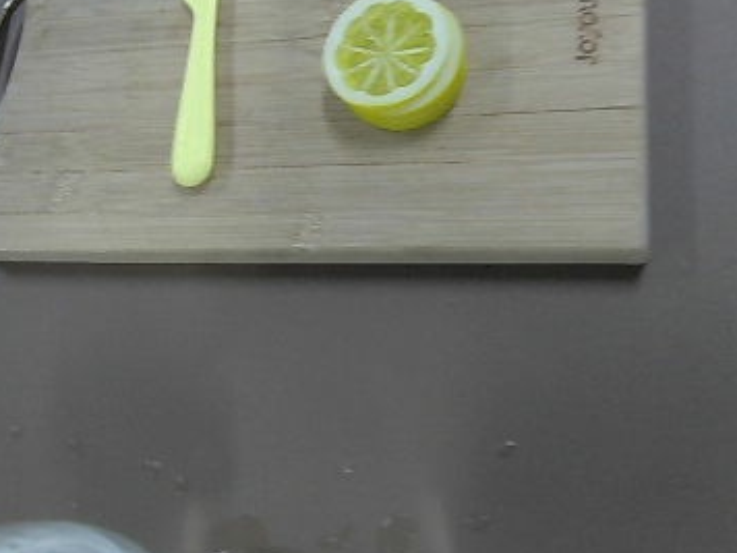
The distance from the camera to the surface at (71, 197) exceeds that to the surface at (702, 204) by 3.0 inches.
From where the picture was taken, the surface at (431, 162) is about 16.5 inches away.
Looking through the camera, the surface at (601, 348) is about 15.3 inches away.
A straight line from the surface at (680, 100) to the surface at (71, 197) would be 11.4 inches long.
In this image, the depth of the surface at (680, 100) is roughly 16.1 inches.
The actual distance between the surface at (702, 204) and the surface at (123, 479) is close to 11.0 inches.
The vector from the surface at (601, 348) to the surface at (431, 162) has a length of 4.2 inches.
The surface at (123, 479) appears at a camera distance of 17.1 inches.
